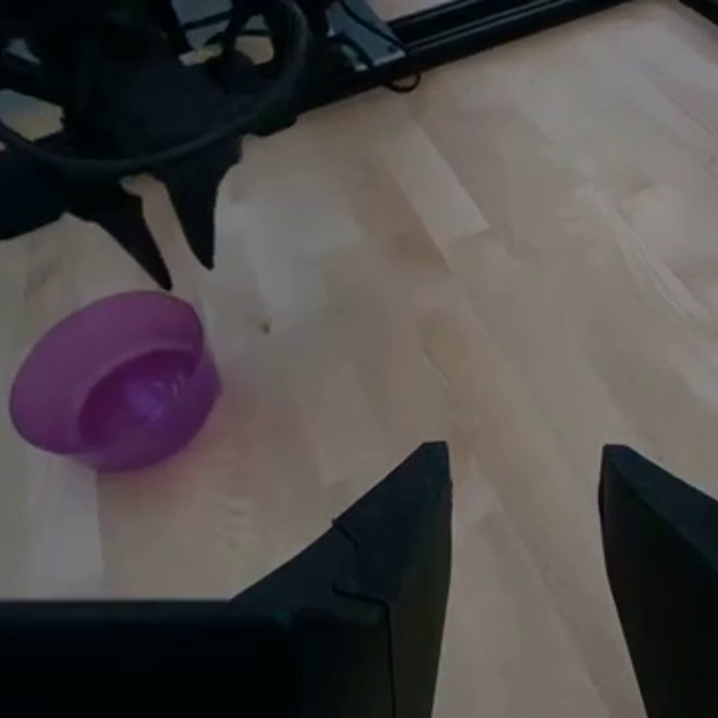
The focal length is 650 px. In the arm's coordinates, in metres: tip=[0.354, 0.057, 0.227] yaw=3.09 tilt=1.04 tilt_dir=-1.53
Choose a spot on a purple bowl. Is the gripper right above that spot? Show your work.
Purple bowl: at (112, 379)
Going straight down, the gripper lands: below the picture
Error right in the picture ≈ -0.277 m
Error up in the picture ≈ 0.207 m
Picture right, in the arm's axes = (cos(yaw), sin(yaw)) = (cos(3.09), sin(3.09)) = (-0.999, 0.052)
Picture up, in the arm's axes = (-sin(yaw), cos(yaw)) = (-0.052, -0.999)
Move = error right × picture right + error up × picture up = -0.277 × (-0.999, 0.052) + 0.207 × (-0.052, -0.999) = (0.266, -0.221) m
Target = tip + move = (0.354, 0.057) + (0.266, -0.221) = (0.620, -0.164) m
Length of the move = √(0.266² + (-0.221)²) = 0.346 m
Lined up (within 0.02 m)? 0.346 ≥ 0.02, so no
